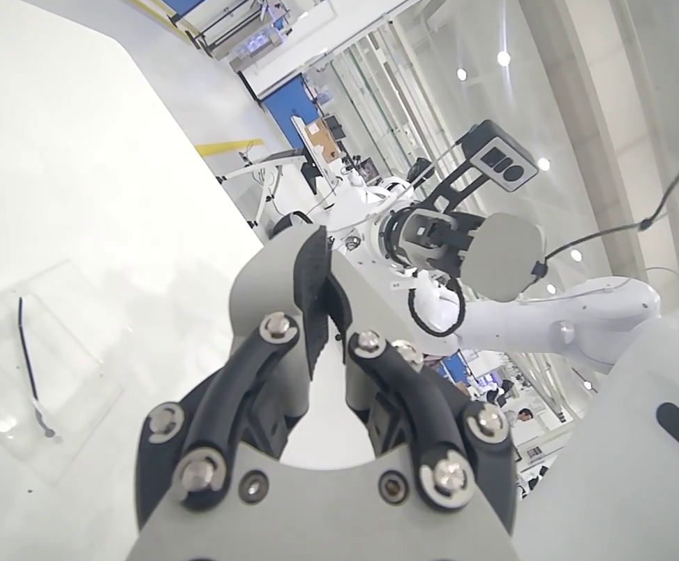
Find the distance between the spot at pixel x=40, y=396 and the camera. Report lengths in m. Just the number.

0.215

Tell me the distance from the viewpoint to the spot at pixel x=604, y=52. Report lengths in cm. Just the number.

289.6

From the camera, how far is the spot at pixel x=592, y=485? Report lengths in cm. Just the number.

34.6

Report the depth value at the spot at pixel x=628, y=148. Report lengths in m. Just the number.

3.282

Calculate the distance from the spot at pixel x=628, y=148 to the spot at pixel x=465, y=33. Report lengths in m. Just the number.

2.670

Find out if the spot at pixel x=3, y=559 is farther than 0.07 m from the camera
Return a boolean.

true

